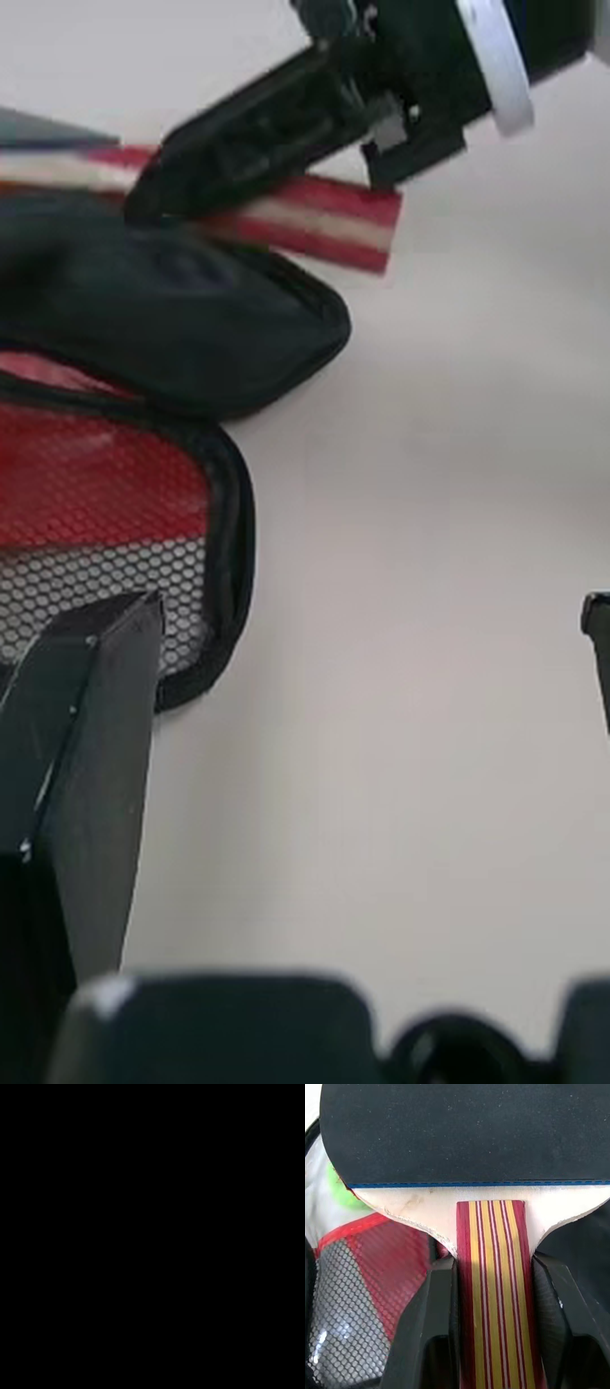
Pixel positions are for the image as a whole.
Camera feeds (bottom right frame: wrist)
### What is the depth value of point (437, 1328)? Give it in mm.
~61 mm

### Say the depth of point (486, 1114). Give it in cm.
~10.6 cm

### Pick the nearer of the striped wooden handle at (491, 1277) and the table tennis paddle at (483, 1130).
the striped wooden handle

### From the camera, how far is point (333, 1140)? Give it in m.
~0.107 m

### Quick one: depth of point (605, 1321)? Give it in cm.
~6.1 cm

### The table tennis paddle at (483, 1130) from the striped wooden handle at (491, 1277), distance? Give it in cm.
~6.0 cm

